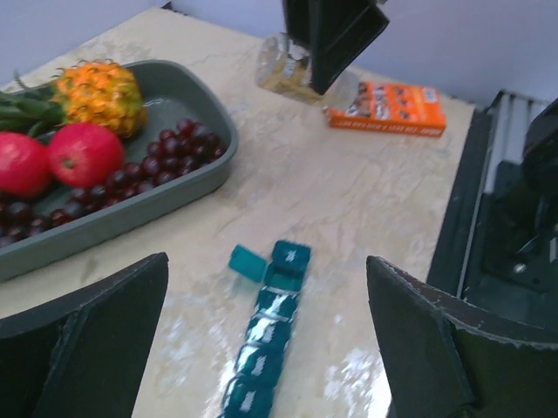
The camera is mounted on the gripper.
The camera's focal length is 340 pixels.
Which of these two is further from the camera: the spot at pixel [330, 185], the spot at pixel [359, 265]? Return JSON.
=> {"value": "spot at pixel [330, 185]"}
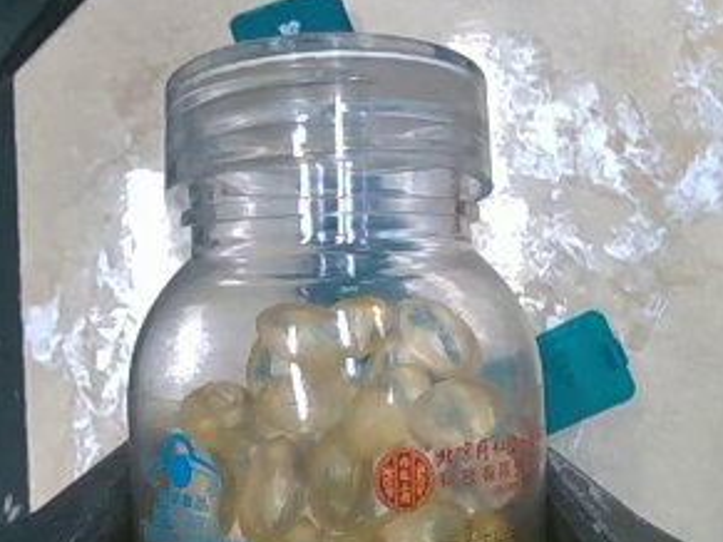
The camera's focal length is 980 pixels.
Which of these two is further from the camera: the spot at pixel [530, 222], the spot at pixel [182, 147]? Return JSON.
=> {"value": "spot at pixel [530, 222]"}
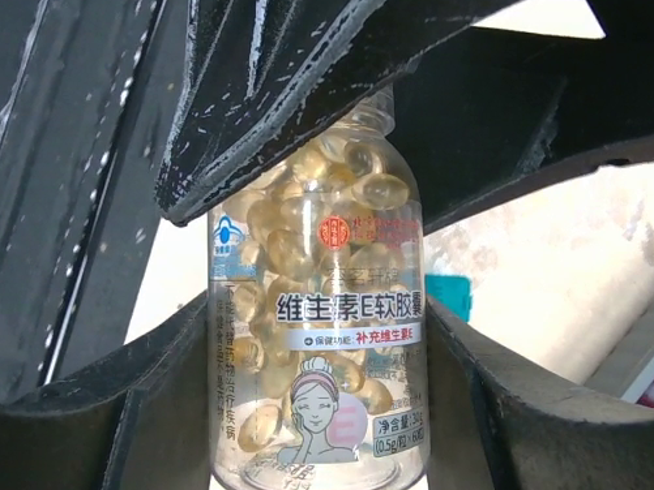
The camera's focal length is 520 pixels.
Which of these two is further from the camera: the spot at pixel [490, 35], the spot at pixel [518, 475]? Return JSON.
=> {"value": "spot at pixel [490, 35]"}
